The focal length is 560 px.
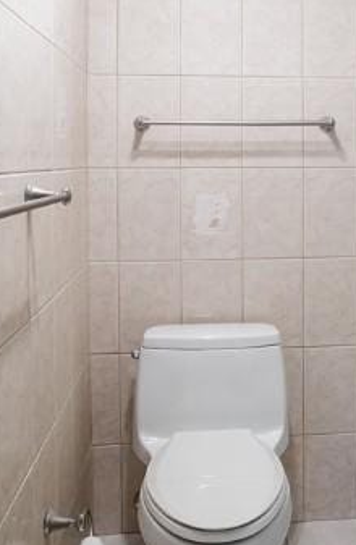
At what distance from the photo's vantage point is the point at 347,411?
6.64ft

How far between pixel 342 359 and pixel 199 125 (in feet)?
3.12

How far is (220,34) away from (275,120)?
1.14 feet

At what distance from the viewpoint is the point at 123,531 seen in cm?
212

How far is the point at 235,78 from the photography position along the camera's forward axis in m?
1.79

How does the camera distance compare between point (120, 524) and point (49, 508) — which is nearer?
point (49, 508)

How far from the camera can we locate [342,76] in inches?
70.1

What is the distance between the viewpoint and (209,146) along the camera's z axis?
6.05 ft

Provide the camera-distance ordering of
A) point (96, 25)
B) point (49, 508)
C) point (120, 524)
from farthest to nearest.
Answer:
1. point (120, 524)
2. point (96, 25)
3. point (49, 508)

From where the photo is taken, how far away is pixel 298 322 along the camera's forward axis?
195cm

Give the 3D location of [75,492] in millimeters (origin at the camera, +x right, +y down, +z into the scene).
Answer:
(-269, 592, 1818)

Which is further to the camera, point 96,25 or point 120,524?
point 120,524

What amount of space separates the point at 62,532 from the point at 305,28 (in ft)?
5.35

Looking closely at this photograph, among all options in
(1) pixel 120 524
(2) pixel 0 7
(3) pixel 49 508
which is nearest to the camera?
(2) pixel 0 7

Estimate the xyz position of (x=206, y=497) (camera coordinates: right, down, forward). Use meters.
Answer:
(0.08, 0.50, 1.43)

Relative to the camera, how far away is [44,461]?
145cm

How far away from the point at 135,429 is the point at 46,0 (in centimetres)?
126

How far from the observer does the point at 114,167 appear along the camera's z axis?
1.88m

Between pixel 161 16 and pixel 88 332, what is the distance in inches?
42.3

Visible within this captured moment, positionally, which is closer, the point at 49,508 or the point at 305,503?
the point at 49,508

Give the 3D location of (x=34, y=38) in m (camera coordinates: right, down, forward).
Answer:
(-0.32, -0.52, 1.21)

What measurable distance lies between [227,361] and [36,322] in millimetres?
681

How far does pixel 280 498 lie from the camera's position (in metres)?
1.41
